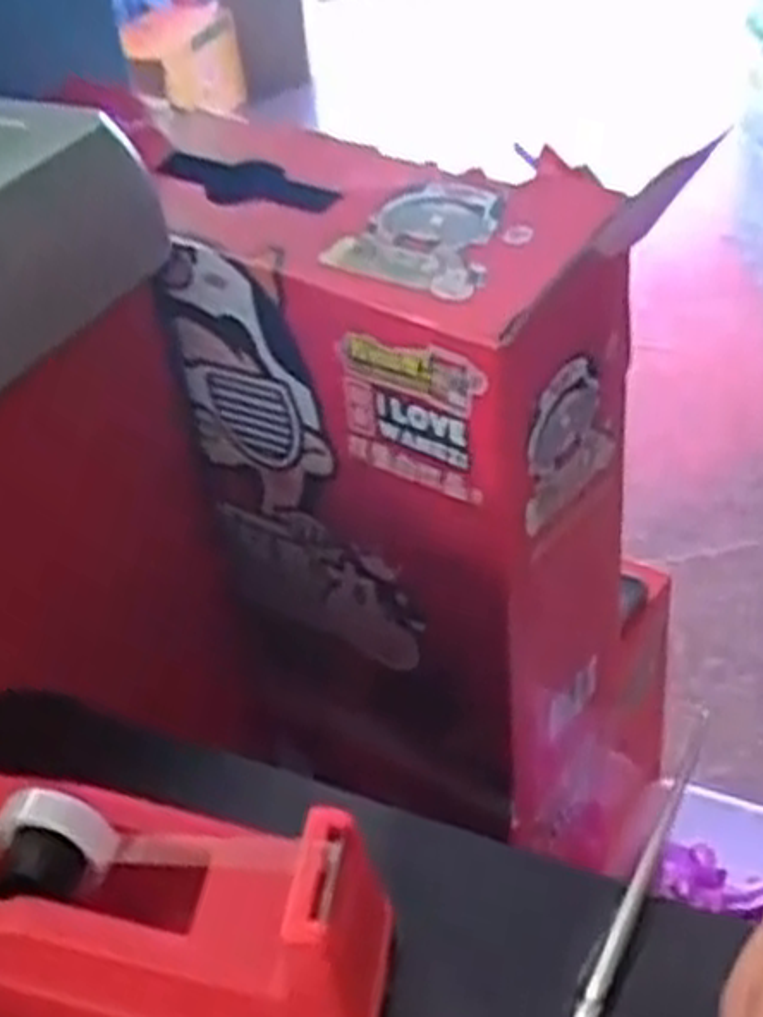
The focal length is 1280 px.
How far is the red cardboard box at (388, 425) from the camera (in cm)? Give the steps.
Edges: (546, 149), (546, 851)
True size ≈ 35.5 cm
Size in the image = 851 - 149 = 702 px
Distance = focal length · true size / size in the image = 1280 · 35.5 / 702 = 64.7 cm
